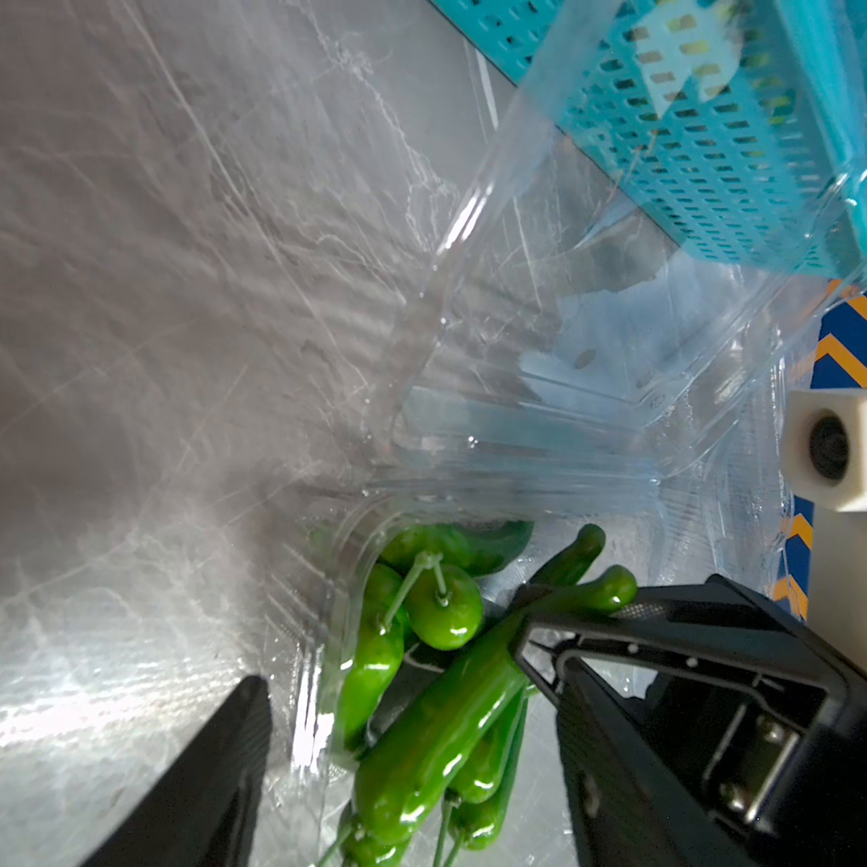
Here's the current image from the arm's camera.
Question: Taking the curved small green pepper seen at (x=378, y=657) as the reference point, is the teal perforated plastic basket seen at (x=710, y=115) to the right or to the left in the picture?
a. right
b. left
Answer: a. right

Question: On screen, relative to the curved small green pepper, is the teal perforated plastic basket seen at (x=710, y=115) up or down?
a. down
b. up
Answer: b. up

